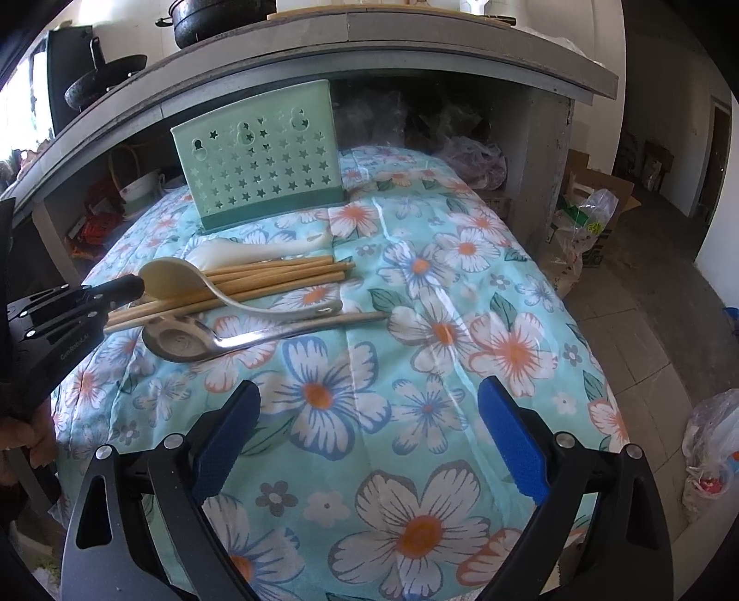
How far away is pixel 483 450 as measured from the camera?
0.12 metres

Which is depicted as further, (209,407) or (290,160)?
(290,160)

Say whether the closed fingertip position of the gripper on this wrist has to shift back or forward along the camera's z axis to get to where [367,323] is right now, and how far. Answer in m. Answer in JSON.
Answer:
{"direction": "forward", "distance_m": 0.046}

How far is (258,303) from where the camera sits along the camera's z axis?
197 mm

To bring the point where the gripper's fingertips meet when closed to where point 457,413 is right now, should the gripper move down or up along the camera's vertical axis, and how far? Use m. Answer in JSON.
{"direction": "down", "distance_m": 0.019}

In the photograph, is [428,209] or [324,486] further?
[428,209]

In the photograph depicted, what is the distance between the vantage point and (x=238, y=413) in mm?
91

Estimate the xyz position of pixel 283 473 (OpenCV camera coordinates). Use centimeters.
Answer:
(-3.8, 7.6, 10.9)

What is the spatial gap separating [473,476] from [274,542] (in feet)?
0.30

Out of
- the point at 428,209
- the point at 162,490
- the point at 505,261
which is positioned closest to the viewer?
the point at 162,490

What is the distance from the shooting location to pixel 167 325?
154mm

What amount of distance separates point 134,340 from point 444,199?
13.76 inches

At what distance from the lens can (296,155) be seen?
25.8 cm

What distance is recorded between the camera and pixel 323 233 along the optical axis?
0.25m

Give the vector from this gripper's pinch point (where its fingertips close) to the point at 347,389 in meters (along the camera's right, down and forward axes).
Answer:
(-0.011, 0.008, 0.017)

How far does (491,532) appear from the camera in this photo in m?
0.08

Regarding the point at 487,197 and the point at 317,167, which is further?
the point at 487,197

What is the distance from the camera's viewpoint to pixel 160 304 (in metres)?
0.19

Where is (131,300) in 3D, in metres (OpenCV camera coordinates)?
(-0.176, -0.004, 0.160)

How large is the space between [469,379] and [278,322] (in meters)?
0.12

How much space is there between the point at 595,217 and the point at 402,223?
0.71 m

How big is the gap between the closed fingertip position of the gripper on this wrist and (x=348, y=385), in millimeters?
22

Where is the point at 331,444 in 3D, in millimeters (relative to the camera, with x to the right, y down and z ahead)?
(-16, 65, 122)

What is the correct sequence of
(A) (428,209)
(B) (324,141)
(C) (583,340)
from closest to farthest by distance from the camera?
(C) (583,340) → (B) (324,141) → (A) (428,209)

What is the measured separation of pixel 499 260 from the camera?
0.23 metres

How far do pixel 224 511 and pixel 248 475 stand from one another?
23mm

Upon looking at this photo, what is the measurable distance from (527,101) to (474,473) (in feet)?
2.15
